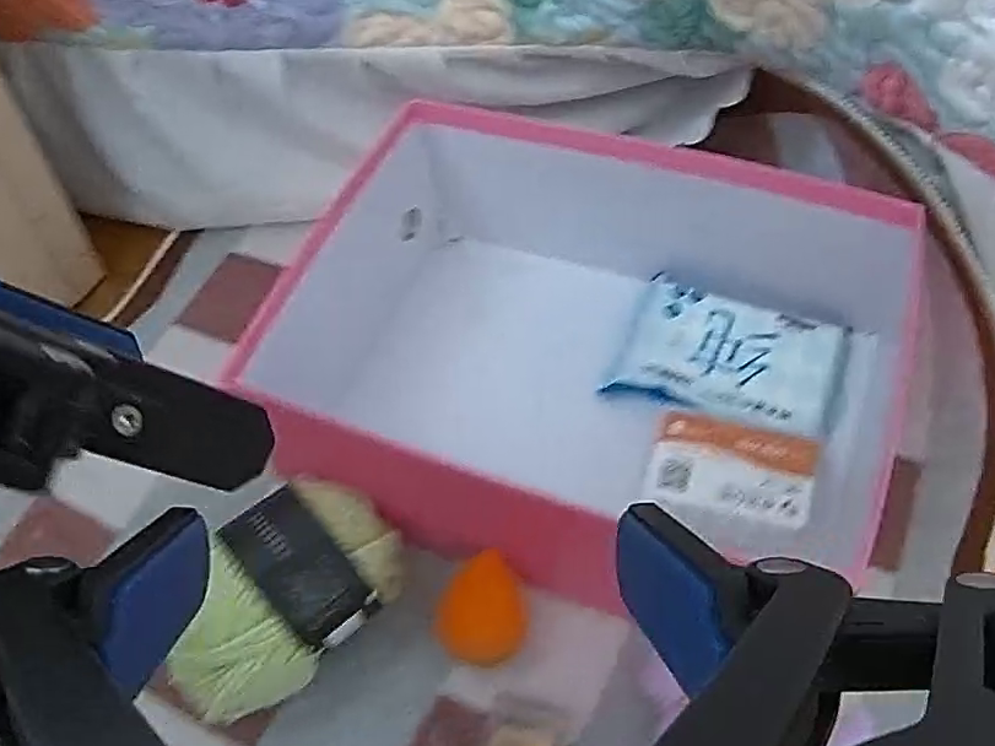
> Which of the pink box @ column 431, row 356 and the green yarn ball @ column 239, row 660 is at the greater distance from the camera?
The pink box
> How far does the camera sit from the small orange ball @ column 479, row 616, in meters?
Approx. 0.381 m
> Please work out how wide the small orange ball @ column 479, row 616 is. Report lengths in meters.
Approx. 0.043 m
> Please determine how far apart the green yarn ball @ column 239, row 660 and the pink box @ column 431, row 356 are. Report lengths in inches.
Approx. 8.4 in
